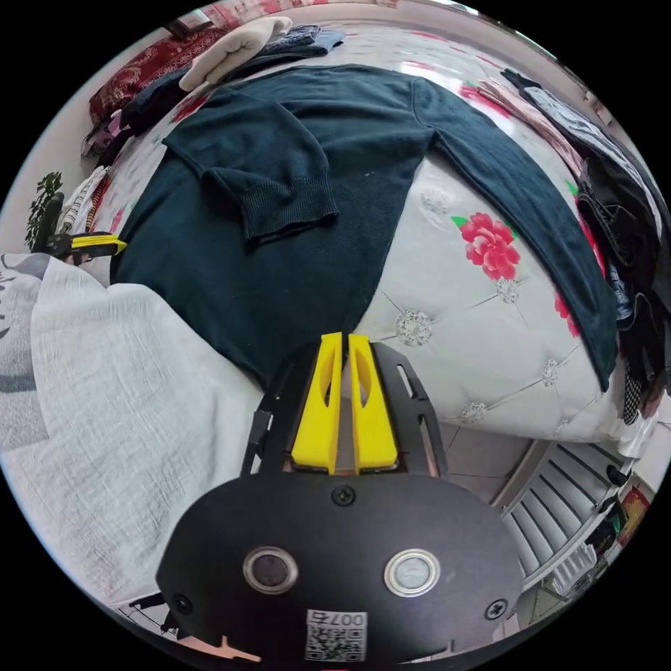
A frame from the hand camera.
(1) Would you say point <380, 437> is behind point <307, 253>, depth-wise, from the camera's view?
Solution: No.
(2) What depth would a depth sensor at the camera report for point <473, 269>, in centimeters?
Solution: 19.5
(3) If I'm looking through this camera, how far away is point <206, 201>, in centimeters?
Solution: 21.9
